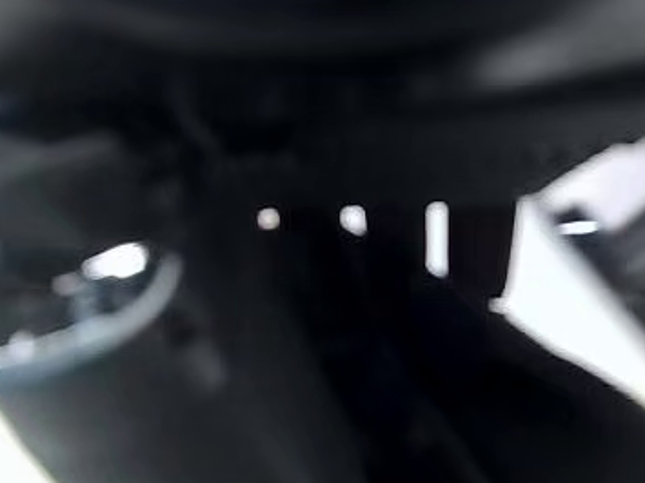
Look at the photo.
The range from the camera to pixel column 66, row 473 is 6.0 centimetres.
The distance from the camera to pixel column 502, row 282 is 12.7 centimetres.
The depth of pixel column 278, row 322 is 6.8 centimetres.
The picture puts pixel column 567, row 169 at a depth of 6.3 centimetres.
